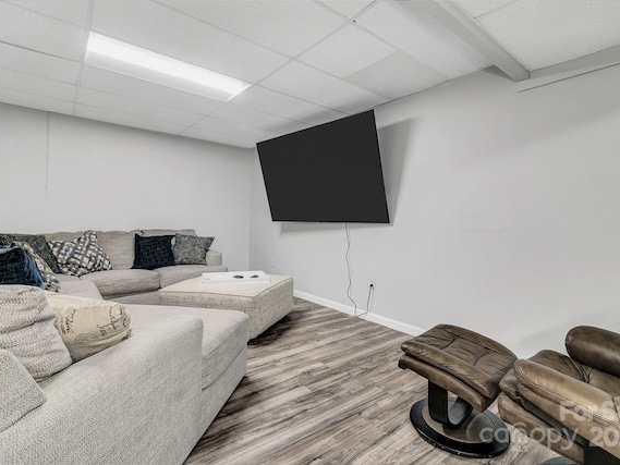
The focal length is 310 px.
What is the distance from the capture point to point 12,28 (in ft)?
7.31

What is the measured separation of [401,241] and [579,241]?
147cm

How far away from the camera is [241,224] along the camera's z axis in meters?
5.75

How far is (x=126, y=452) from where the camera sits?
1087 mm

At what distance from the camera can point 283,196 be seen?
173 inches

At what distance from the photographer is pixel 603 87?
6.45 ft

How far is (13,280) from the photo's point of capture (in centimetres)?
151

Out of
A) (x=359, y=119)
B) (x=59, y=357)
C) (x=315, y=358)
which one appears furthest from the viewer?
(x=359, y=119)

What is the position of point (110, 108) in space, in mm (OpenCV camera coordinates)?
(-2309, -1445, 3758)

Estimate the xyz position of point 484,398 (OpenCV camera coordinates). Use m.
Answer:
(0.80, 0.76, 1.41)

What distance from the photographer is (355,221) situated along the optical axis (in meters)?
3.48

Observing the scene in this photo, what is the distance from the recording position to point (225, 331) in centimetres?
186

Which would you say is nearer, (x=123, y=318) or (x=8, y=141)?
(x=123, y=318)

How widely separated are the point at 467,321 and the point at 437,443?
4.31ft

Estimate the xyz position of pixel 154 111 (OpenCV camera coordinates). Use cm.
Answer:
(-184, -144, 382)

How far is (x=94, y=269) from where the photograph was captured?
3.75m

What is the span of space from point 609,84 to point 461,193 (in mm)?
1156

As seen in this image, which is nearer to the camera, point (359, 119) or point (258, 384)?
point (258, 384)

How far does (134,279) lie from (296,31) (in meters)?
3.13

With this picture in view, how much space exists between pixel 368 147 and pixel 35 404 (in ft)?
9.59

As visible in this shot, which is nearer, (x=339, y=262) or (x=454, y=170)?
(x=454, y=170)

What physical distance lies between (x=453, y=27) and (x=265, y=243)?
4.14m

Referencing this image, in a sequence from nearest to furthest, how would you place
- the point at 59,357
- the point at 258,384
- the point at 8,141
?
1. the point at 59,357
2. the point at 258,384
3. the point at 8,141
